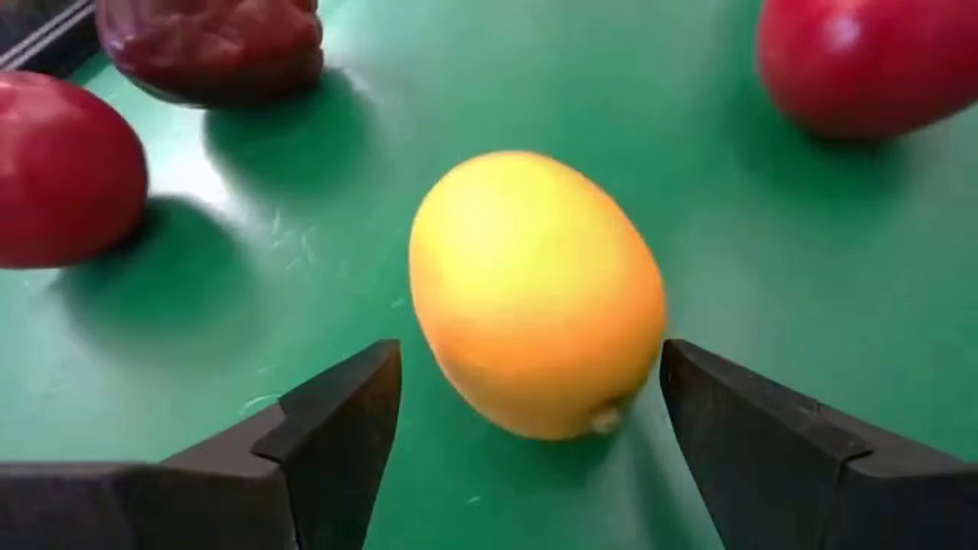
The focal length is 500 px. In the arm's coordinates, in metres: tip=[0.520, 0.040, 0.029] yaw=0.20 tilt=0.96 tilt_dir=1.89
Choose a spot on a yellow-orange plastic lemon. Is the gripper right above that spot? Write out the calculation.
Yellow-orange plastic lemon: pixel (534, 291)
Spot straight below the gripper: (538, 366)
Error right in the image ≈ 0.002 m
Error up in the image ≈ 0.006 m
Image right, in the arm's axes = (cos(yaw), sin(yaw)) = (cos(0.20), sin(0.20)) = (0.980, 0.199)
Image up, in the arm's axes = (-sin(yaw), cos(yaw)) = (-0.199, 0.980)
Move = error right × image right + error up × image up = 0.002 × (0.980, 0.199) + 0.006 × (-0.199, 0.980) = (0.001, 0.006) m
Goal = tip + move = (0.520, 0.040) + (0.001, 0.006) = (0.521, 0.046) m
Length of the move = √(0.001² + 0.006²) = 0.006 m
Lined up (within 0.02 m)? 0.006 < 0.02, so yes
